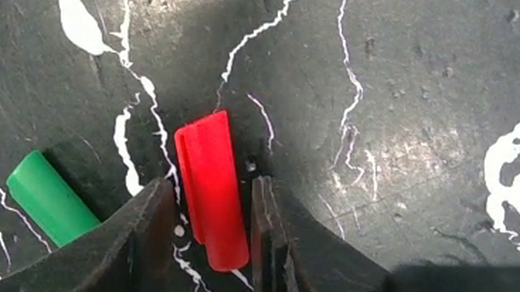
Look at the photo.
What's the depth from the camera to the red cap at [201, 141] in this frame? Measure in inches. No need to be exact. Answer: It's about 5 inches away.
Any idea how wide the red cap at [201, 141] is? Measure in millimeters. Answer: Approximately 13 millimeters.
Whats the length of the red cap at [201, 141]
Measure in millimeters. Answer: Looks like 40 millimeters.
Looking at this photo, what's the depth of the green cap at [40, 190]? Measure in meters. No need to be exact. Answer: That's 0.14 meters.
